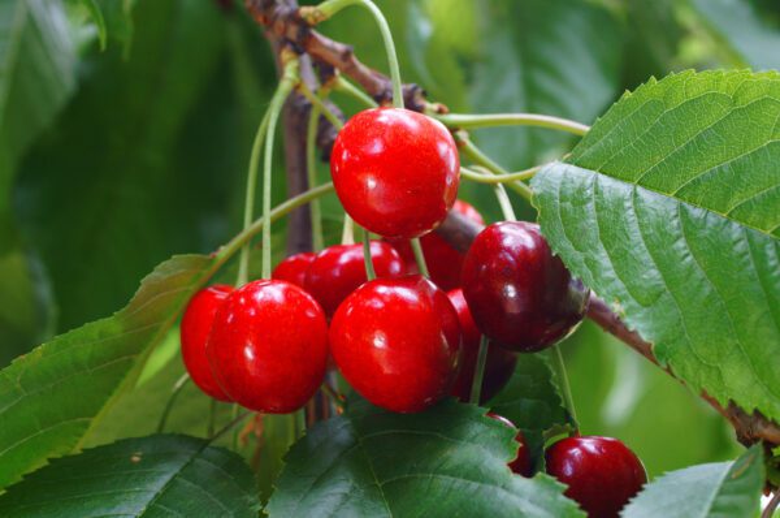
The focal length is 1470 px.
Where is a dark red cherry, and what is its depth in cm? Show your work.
Position in the image: (397, 342)
Endpoints: (371, 281), (425, 408)
Span in the image = √((425 - 371)² + (408 - 281)²) = 138 px
Actual span ≈ 2.2 cm
Distance from the camera = focal length · actual span / span in the image = 1470 · 2.2 / 138 = 23.4 cm
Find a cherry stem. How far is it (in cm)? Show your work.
Position in the image: (268, 155)
Endpoints: (263, 277), (286, 54)
Span in the image = √((286 - 263)² + (277 - 54)²) = 224 px
Actual span ≈ 4.1 cm
Distance from the camera = focal length · actual span / span in the image = 1470 · 4.1 / 224 = 26.9 cm
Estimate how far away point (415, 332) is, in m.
0.230
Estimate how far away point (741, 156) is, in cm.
22.8
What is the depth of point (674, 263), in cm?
22.3
